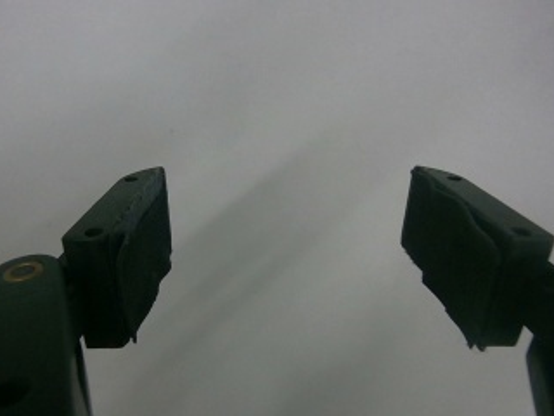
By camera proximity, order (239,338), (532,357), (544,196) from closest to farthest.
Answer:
1. (532,357)
2. (239,338)
3. (544,196)

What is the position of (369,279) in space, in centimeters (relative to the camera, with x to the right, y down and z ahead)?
(4.0, 3.1, 16.6)

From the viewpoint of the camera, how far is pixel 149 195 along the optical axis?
0.302ft

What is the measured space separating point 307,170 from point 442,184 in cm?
7.9

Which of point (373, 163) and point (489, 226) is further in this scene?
point (373, 163)

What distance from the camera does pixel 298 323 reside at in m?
0.161

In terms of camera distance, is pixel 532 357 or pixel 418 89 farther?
pixel 418 89

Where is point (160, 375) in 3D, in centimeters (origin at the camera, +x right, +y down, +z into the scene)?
(-4.8, 6.9, 15.2)

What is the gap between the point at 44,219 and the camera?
0.152 m

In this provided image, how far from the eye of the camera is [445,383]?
16.6 centimetres

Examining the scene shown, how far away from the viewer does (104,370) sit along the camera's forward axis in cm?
15.0

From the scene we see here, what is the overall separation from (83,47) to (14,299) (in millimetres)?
136

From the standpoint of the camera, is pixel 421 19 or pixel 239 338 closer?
pixel 239 338

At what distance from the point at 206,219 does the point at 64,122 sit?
0.243 ft

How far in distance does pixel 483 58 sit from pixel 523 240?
0.144 metres

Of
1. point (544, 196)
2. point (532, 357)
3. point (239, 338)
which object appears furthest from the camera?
point (544, 196)

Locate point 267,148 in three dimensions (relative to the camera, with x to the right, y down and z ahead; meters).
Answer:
(-0.004, -0.026, 0.166)

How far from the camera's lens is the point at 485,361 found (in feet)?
0.554

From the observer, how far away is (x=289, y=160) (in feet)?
0.546

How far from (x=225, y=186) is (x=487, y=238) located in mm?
108

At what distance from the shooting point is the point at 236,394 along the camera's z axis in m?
0.155

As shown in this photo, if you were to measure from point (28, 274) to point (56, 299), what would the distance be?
1.1 cm

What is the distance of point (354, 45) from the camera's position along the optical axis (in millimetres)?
175
